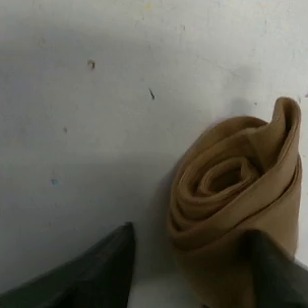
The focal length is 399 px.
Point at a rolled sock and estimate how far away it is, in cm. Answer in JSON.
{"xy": [234, 187], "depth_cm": 14.8}
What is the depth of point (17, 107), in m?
0.12
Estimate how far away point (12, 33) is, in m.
0.11
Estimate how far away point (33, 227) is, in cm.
13.2
